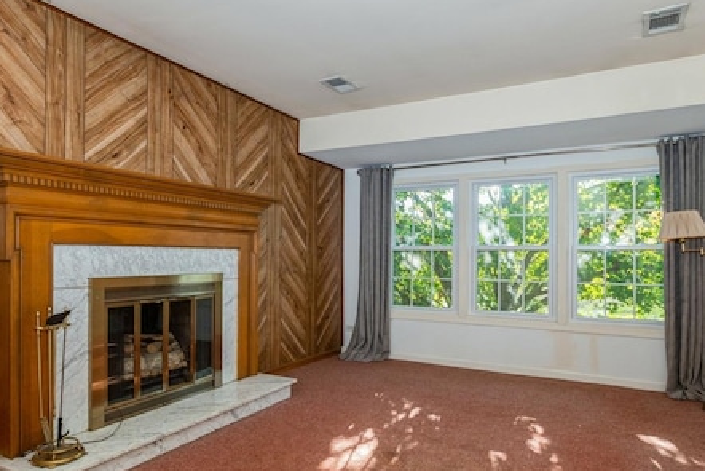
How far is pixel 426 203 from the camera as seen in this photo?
224 inches

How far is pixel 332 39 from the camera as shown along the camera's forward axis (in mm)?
3285

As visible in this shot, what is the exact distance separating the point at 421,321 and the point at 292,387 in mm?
1853

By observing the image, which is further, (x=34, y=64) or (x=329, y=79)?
(x=329, y=79)

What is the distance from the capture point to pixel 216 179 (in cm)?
407

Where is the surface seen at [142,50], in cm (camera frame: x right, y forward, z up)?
(-142, 343, 125)

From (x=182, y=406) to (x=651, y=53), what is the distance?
12.9 feet

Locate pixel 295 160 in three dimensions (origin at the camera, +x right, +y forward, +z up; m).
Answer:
(-0.58, 5.12, 0.76)

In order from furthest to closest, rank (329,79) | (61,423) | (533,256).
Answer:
1. (533,256)
2. (329,79)
3. (61,423)

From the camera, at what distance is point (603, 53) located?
11.4ft

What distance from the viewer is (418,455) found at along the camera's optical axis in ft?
9.39

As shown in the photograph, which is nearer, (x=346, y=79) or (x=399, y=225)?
(x=346, y=79)

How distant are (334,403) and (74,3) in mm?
3140

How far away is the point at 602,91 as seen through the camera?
12.4 feet

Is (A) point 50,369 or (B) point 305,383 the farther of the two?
(B) point 305,383

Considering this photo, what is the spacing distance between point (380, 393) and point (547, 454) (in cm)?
157

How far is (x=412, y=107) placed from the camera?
4.51m

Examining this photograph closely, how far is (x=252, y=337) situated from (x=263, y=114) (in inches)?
80.1

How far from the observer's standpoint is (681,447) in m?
3.04

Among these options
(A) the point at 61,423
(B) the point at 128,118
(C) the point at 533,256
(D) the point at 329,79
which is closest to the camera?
(A) the point at 61,423

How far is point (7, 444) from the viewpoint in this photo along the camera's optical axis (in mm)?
2448

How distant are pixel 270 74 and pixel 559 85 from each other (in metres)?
2.22

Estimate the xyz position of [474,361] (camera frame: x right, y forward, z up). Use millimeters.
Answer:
(1281, 5243, -1330)
